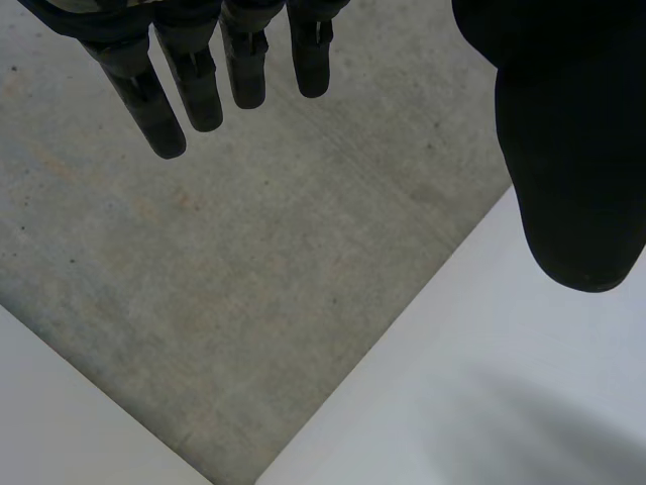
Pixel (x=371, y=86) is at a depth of 675 millimeters.
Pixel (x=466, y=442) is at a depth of 314 millimeters.
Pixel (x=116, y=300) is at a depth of 648 millimeters.
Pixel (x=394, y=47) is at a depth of 678 millimeters.
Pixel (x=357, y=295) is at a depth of 674 millimeters.
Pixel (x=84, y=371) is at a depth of 644 millimeters.
